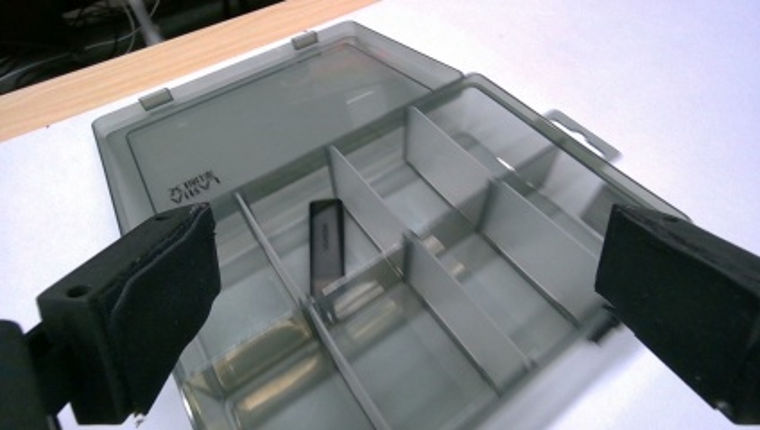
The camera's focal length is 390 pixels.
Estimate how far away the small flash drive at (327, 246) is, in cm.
19.5
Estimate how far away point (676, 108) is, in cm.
25.9
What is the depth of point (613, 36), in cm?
30.9
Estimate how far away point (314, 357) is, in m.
0.167
